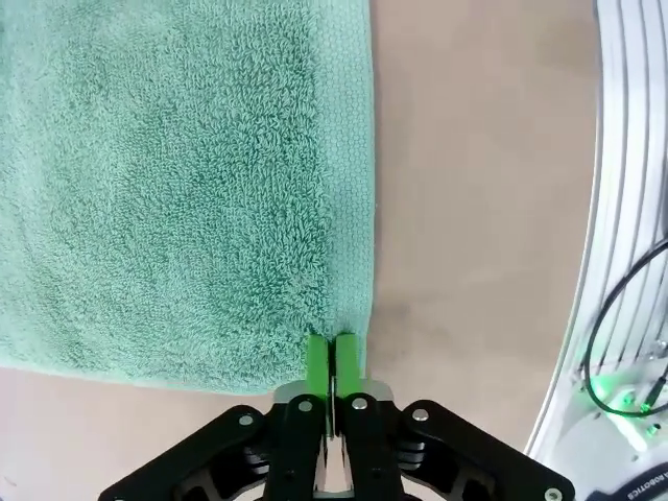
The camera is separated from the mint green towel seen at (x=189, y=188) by 133 mm.
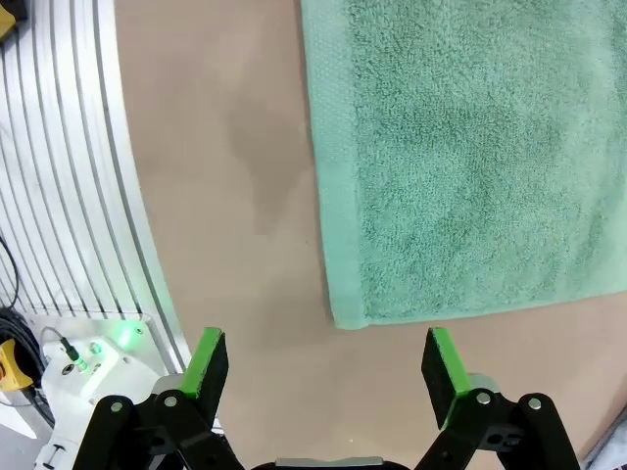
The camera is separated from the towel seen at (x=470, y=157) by 152 mm.
